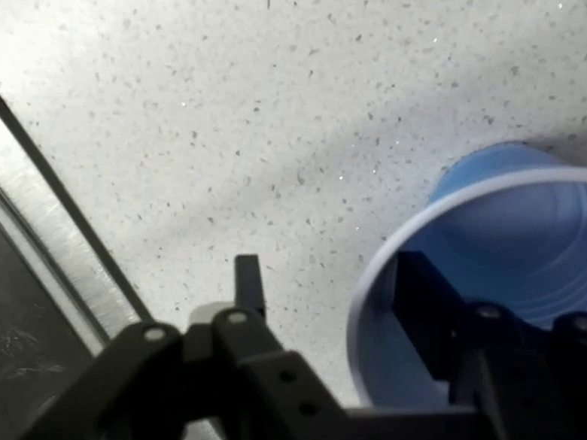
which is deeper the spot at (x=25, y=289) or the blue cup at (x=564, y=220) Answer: the spot at (x=25, y=289)
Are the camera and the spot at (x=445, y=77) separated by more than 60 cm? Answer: no
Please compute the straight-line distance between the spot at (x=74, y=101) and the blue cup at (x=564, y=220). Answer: 21.5 cm
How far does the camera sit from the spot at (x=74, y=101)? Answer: 24.5 cm
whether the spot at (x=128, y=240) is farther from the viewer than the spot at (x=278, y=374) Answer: yes
